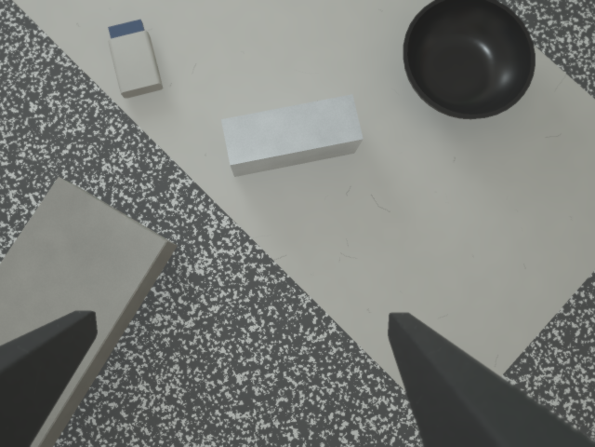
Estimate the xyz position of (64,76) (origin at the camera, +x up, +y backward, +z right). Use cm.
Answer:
(10.4, -32.1, -16.5)

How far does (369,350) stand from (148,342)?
0.479 ft

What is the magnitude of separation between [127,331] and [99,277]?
4.8cm

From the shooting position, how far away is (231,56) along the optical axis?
32.9 cm

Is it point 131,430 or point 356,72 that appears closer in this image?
point 131,430

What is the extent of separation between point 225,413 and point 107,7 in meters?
0.29

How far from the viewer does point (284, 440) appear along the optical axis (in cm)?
29.6

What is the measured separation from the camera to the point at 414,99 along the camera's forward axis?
331 mm

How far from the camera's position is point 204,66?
327 mm

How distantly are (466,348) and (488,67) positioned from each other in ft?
0.65

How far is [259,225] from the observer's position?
0.31 m

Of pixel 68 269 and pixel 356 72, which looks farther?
pixel 356 72

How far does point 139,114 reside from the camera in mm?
320

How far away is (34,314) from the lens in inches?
10.58

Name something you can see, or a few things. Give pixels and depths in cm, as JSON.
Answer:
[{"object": "block", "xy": [292, 135], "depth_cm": 29.0}, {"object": "box", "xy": [60, 280], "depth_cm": 27.2}, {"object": "bowl", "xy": [469, 57], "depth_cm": 33.3}, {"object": "plug", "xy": [134, 60], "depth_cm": 31.4}]

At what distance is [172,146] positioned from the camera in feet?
1.04

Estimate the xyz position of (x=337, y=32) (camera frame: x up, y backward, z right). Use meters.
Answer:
(0.139, -0.335, 0.029)

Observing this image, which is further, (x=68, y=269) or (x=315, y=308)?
(x=315, y=308)
